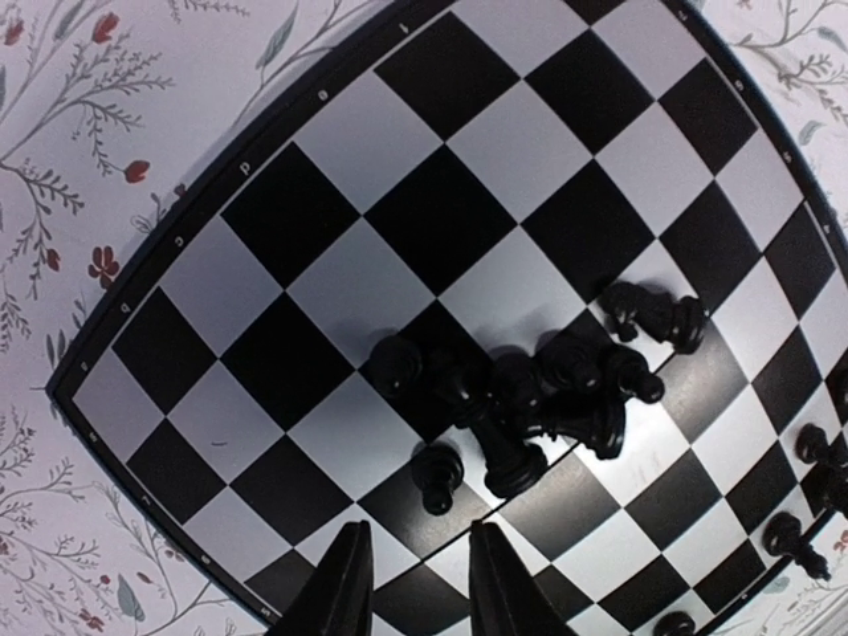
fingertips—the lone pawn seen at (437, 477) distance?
About 31 mm.

